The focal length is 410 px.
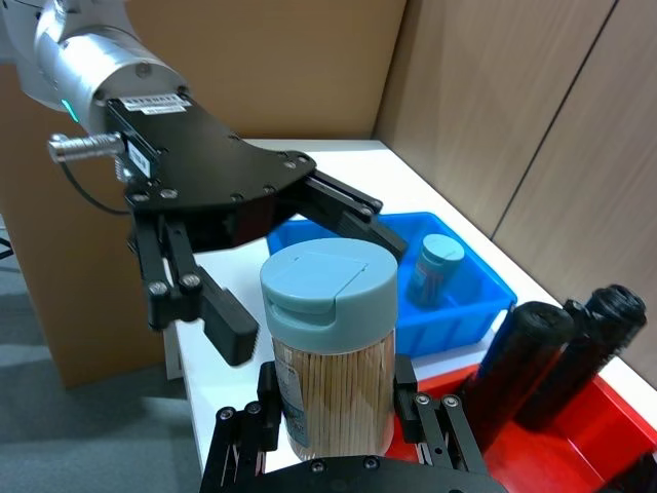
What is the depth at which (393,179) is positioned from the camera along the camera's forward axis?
780mm

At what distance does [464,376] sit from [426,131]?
555mm

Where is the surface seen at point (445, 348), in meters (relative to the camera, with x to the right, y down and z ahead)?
(0.130, 0.112, 0.444)

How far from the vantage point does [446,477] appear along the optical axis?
0.111 m

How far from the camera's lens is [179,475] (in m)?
0.890

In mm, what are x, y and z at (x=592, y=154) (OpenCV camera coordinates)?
(335, -117, 504)

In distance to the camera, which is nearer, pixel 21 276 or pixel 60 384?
pixel 60 384

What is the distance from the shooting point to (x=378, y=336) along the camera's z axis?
0.129 meters

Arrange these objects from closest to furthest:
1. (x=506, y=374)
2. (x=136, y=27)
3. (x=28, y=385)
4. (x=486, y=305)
(x=506, y=374), (x=486, y=305), (x=136, y=27), (x=28, y=385)

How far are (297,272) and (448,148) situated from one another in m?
0.667

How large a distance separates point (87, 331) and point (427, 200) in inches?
31.62

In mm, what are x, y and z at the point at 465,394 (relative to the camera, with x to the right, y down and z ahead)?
(110, 116, 317)

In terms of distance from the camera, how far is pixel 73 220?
74.3 cm

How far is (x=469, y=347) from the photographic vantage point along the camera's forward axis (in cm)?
45.8

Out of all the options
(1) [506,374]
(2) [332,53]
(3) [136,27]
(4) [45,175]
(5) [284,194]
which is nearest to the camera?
(5) [284,194]

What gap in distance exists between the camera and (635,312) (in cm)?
30.1

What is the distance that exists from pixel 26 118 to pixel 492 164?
0.730 meters

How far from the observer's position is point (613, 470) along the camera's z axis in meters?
0.350

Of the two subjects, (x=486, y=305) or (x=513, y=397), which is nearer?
(x=513, y=397)

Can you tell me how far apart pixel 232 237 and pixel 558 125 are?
1.752 feet

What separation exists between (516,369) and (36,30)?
0.373m

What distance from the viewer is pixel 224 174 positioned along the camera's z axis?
0.173 metres

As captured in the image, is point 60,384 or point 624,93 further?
point 60,384
